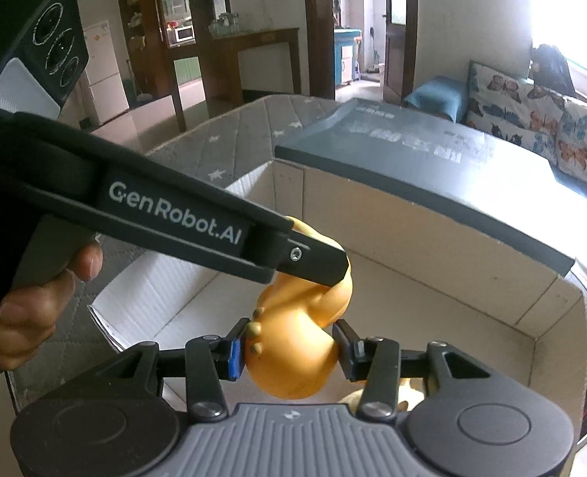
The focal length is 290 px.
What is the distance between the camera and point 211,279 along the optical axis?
0.226m

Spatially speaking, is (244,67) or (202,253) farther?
(244,67)

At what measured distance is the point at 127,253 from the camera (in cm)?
24.9

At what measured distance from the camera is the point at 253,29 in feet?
6.756

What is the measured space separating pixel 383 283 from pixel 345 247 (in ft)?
0.143

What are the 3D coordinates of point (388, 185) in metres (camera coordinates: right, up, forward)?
(0.068, 0.039, 0.199)

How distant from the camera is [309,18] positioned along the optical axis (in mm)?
1795

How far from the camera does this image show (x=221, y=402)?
56 millimetres

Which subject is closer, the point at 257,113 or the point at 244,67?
the point at 257,113

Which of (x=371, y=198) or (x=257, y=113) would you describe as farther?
(x=257, y=113)

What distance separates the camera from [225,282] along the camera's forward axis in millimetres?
221

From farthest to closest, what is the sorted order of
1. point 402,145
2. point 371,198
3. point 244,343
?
point 402,145 → point 371,198 → point 244,343

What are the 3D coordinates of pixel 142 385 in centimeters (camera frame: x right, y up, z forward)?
(-3.8, -3.7, 5.9)

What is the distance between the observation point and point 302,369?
0.102m

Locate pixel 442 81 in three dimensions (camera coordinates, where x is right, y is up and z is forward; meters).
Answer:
(0.824, 0.882, 1.283)

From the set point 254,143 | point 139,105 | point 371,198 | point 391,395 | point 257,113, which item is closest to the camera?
point 391,395

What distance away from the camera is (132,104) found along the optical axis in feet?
10.982

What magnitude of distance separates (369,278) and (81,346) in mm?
241

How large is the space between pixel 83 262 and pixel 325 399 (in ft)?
0.482

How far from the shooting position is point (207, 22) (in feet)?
7.844

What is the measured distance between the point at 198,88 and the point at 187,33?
4.559 feet

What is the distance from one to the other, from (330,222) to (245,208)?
0.512ft

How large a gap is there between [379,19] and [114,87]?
369.4 centimetres
